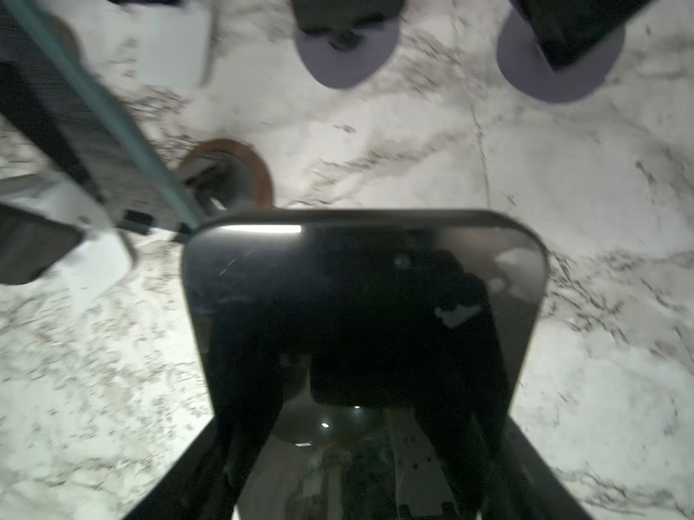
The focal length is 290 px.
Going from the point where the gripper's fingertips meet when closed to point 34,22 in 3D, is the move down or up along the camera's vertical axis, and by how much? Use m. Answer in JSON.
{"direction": "up", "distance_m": 0.116}

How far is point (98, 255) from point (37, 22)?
0.218 metres

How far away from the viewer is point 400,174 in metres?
0.227

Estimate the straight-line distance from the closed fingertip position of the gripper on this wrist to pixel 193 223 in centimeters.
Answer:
14.0

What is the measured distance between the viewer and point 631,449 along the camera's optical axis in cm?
21.4

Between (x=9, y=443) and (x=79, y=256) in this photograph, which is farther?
(x=9, y=443)

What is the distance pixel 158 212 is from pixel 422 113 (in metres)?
0.198

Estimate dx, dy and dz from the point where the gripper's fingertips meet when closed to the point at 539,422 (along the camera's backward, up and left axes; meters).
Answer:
(-0.124, -0.065, -0.144)

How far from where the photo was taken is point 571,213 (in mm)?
213

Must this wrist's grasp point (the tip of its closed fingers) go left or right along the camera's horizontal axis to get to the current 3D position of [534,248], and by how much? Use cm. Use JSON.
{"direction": "right", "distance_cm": 3.5}

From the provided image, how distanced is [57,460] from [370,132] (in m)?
0.401

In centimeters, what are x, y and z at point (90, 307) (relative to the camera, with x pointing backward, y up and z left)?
(-26.6, -4.1, 23.7)

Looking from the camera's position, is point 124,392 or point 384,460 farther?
point 124,392

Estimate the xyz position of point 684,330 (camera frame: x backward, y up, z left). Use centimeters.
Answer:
(-20.7, -4.6, -23.4)

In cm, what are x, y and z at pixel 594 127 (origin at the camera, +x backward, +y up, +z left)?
(-20.9, 9.0, -17.9)

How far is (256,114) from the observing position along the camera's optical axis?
0.241 m

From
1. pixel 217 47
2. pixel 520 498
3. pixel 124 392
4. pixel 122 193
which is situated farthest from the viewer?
pixel 124 392

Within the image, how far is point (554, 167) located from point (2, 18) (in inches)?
11.42

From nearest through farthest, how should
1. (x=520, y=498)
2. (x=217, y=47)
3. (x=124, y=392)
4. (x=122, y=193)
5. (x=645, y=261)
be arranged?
(x=520, y=498), (x=122, y=193), (x=645, y=261), (x=217, y=47), (x=124, y=392)

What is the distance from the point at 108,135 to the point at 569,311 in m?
0.294

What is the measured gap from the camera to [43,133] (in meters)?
0.135

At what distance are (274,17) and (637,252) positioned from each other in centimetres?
32.6

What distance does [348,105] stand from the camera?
23.0 cm

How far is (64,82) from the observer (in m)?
0.104

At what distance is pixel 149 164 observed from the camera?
0.135 meters

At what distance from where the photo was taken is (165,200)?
162 millimetres

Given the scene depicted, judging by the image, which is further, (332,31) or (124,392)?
(124,392)
